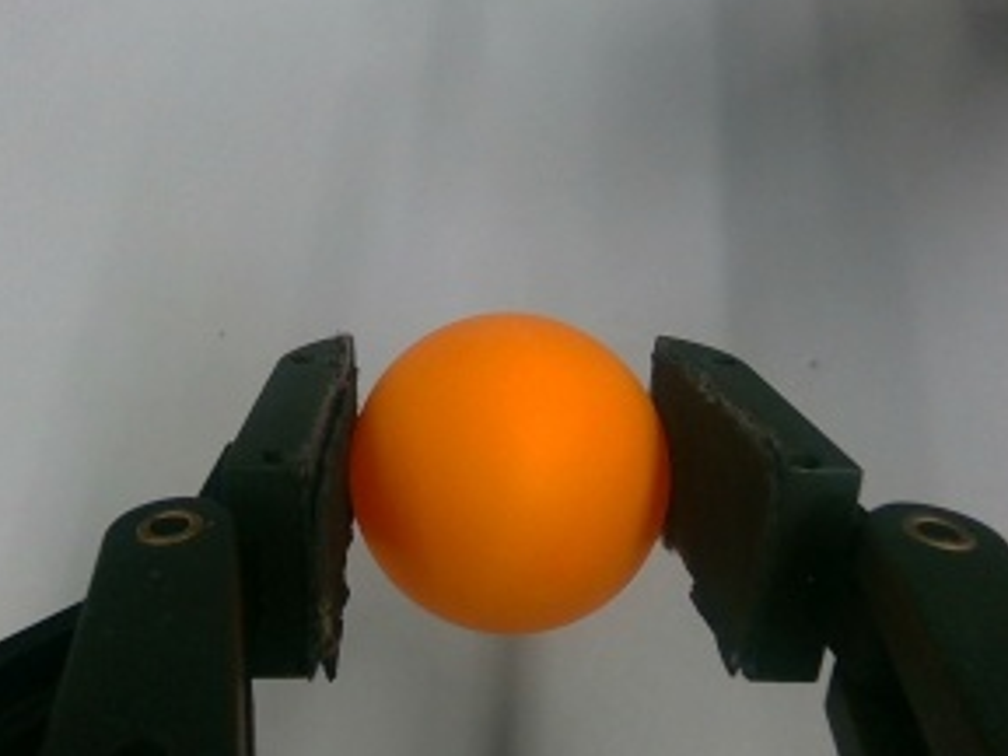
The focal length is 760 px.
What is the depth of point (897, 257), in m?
0.173
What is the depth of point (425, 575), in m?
0.074
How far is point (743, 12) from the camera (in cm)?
20.6
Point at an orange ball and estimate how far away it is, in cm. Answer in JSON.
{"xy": [505, 446], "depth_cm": 6.9}
